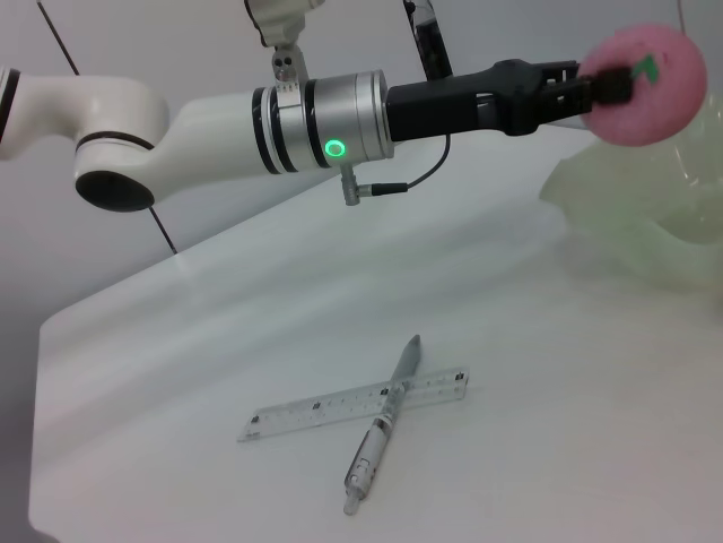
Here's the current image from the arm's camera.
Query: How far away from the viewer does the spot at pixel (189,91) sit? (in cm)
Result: about 79.6 cm
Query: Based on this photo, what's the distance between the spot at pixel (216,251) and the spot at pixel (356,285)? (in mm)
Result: about 267 mm
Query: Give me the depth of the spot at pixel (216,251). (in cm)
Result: about 79.8 cm
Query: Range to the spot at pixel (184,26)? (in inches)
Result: about 30.4 in
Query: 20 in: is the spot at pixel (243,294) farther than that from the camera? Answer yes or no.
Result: yes
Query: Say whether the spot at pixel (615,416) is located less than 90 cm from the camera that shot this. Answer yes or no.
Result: yes
